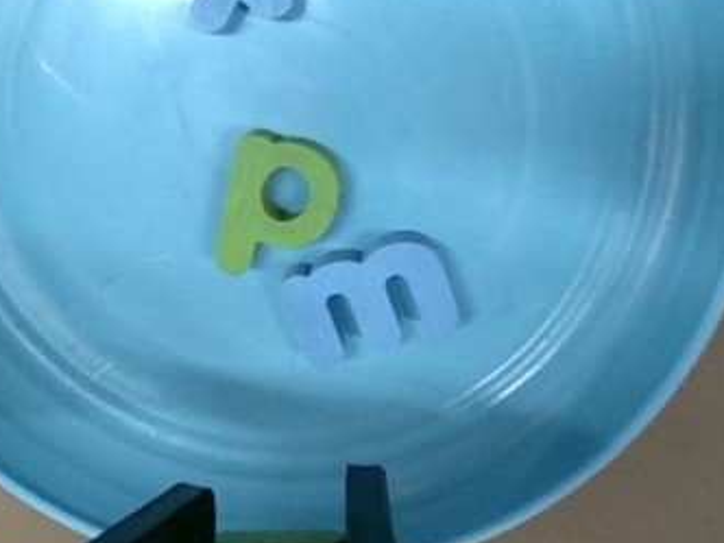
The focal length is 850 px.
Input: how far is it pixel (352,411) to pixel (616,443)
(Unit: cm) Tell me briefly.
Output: Measured in 3D, the distance from pixel (352,411) to pixel (616,443) is 5.9 centimetres.
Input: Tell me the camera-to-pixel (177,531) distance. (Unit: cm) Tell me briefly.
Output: In this image, the depth of pixel (177,531) is roughly 13.9 centimetres.
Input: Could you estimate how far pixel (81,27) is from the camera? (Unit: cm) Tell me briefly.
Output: Measured from the camera, pixel (81,27) is 17.9 centimetres away.
